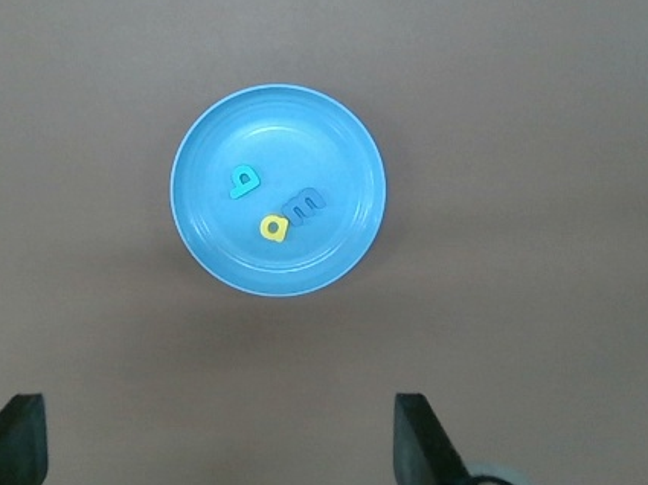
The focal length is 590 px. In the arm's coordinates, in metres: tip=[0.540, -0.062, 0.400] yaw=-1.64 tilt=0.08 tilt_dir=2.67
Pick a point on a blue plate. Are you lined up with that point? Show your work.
Blue plate: pixel (282, 153)
Going straight down, the gripper lands at: (261, 181)
Gap right in the picture: about 0.020 m
Gap up in the picture: about 0.026 m
Picture right, in the arm's axes = (cos(yaw), sin(yaw)) = (cos(-1.64), sin(-1.64)) = (-0.069, -0.998)
Picture up, in the arm's axes = (-sin(yaw), cos(yaw)) = (0.998, -0.069)
Move = gap right * picture right + gap up * picture up = 0.020 * (-0.069, -0.998) + 0.026 * (0.998, -0.069) = (0.025, -0.022) m
Target = tip + move = (0.540, -0.062) + (0.025, -0.022) = (0.565, -0.084) m
Length of the move = sqrt(0.025^2 + (-0.022)^2) = 0.033 m
Lined up (within 0.02 m)? 0.033 >= 0.02, so no
